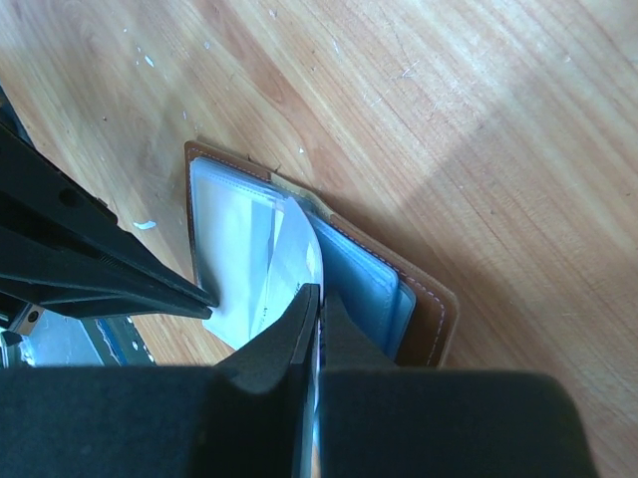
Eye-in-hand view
Of the spot at pixel 174,60 and the spot at pixel 254,194, the one farther from the camera is the spot at pixel 174,60.
From the look of it, the spot at pixel 302,352 is 9 centimeters from the camera.
The range from the camera to the spot at pixel 298,72 is 15 centimeters.
